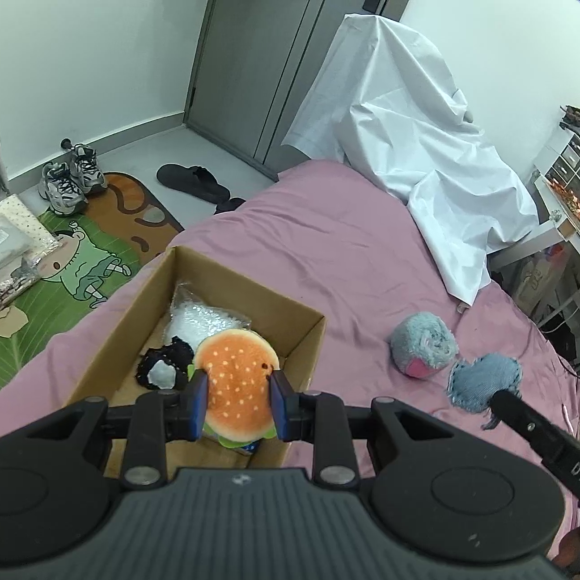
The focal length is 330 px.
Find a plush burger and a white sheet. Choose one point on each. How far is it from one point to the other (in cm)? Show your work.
Plush burger: pixel (236, 387), depth ~ 14.2 cm
White sheet: pixel (414, 148), depth ~ 63.6 cm
Difference in the image plane ~ 55.8 cm
Depth difference = 63.6 - 14.2 = 49.4 cm
Total distance = sqrt(difference in the image plane**2 + depth difference**2) = sqrt(55.8**2 + 49.4**2) = 74.5 cm
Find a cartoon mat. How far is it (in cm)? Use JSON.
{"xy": [79, 273], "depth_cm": 85.4}
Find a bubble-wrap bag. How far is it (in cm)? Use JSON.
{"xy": [200, 315], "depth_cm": 30.4}
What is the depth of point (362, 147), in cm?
58.9
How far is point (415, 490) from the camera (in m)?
0.050
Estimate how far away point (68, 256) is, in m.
0.874
